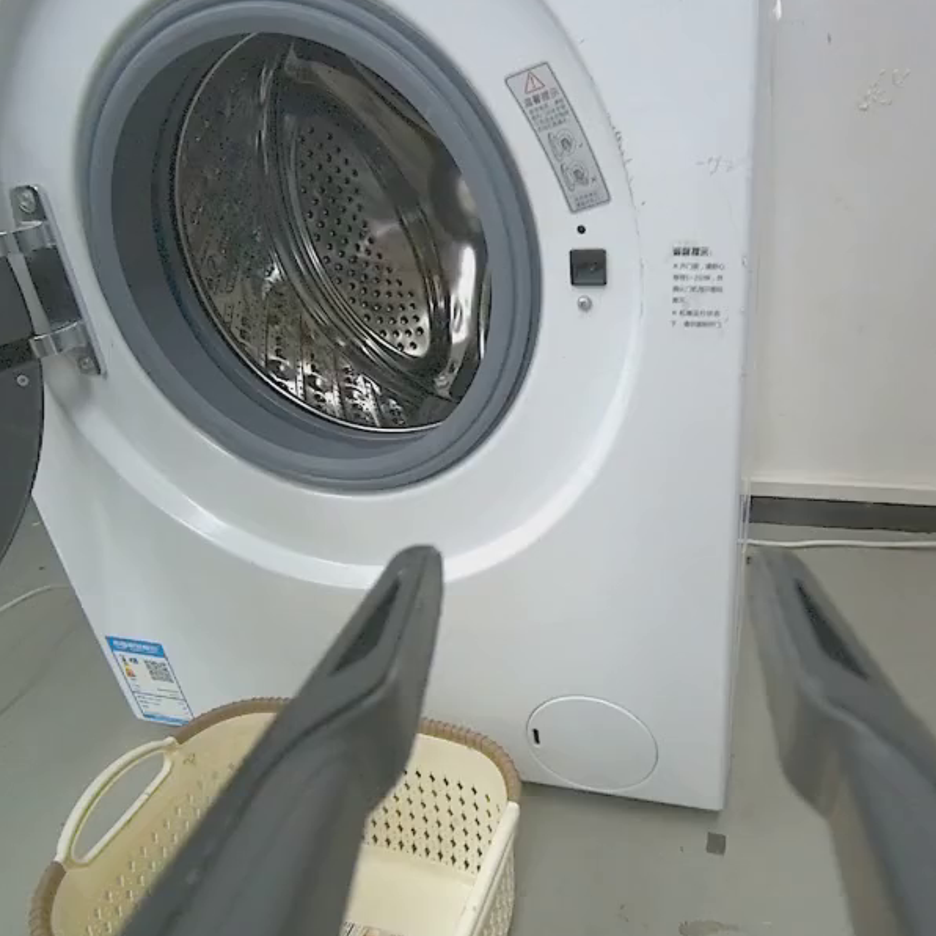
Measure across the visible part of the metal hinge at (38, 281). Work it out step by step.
True size ≈ 11.6 cm
Opposite edges: (9, 194), (63, 355)
Size in the image = √((63 − 9)² + (355 − 194)²) = 170 px
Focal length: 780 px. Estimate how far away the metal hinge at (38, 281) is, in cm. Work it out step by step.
Depth = focal length × true size ÷ size in the image = 780 × 11.6 ÷ 170 = 53.2 cm
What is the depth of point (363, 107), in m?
0.706
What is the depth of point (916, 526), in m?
1.051
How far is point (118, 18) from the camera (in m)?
0.467
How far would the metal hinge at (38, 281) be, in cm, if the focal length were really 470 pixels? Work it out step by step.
Depth = focal length × true size ÷ size in the image = 470 × 11.6 ÷ 170 = 32.1 cm
